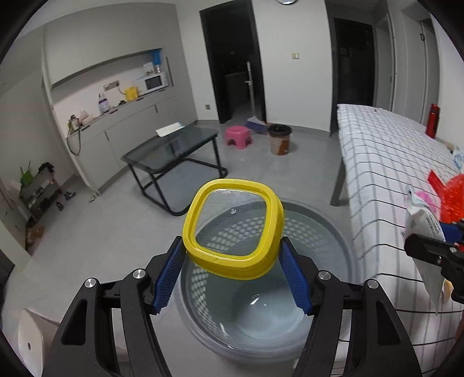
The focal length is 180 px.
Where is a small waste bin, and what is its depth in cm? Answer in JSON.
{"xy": [279, 138], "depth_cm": 167.5}
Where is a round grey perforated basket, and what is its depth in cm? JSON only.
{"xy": [328, 229], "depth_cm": 25.5}
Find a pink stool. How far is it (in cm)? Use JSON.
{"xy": [238, 136], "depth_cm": 194.5}
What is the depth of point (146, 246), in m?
1.15
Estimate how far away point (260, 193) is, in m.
0.12
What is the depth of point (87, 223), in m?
1.40
